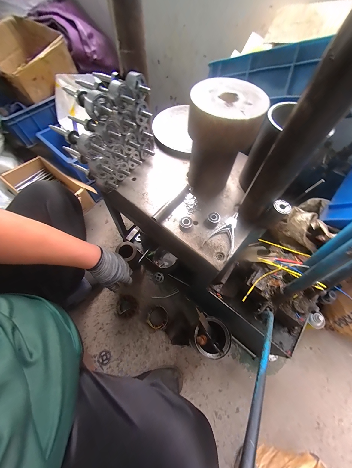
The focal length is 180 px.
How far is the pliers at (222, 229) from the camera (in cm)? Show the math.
Edge pixels: (202, 246), (237, 212)
Physical size across the line of sight ≈ 12.0 cm
Apparent size = √((237 − 202)² + (246 − 212)²) = 49 px
Distance = focal length × physical size ÷ apparent size = 180 × 12.0 ÷ 49 = 44.1 cm
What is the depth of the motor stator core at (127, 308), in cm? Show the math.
Edge pixels: (127, 294), (127, 318)
Physical size across the line of sight ≈ 10.0 cm
Apparent size = 318 − 294 = 24 px
Distance = focal length × physical size ÷ apparent size = 180 × 10.0 ÷ 24 = 75.0 cm
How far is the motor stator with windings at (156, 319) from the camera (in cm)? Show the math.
Edge pixels: (157, 305), (157, 330)
Physical size across the line of sight ≈ 10.0 cm
Apparent size = 330 − 305 = 25 px
Distance = focal length × physical size ÷ apparent size = 180 × 10.0 ÷ 25 = 72.0 cm
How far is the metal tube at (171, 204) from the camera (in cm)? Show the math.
Edge pixels: (155, 221), (190, 186)
Physical size across the line of sight ≈ 13.0 cm
Apparent size = √((190 − 155)² + (221 − 186)²) = 49 px
Distance = focal length × physical size ÷ apparent size = 180 × 13.0 ÷ 49 = 47.8 cm
